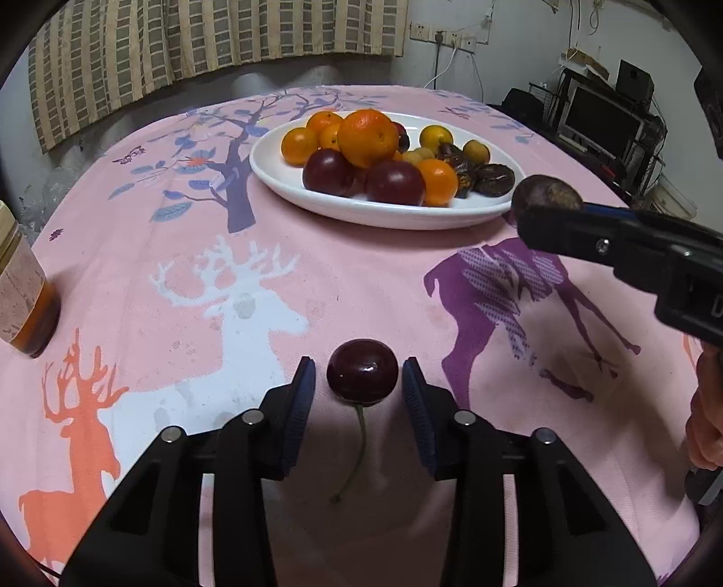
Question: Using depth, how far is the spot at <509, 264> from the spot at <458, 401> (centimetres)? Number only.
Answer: 11.0

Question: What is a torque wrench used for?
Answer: It tightens bolts and nuts to a specific, measured torque.

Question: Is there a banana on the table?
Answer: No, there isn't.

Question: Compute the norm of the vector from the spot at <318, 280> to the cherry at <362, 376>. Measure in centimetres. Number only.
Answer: 7.1

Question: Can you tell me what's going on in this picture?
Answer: A black gripper is poised around a dark red cherry on a pink tablecloth with deer and tree designs, while a dish of mixed fruit sits behind it and another gripper reaches in from the right.

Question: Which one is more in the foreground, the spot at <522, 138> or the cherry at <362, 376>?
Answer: cherry at <362, 376>

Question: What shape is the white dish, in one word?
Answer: Oval

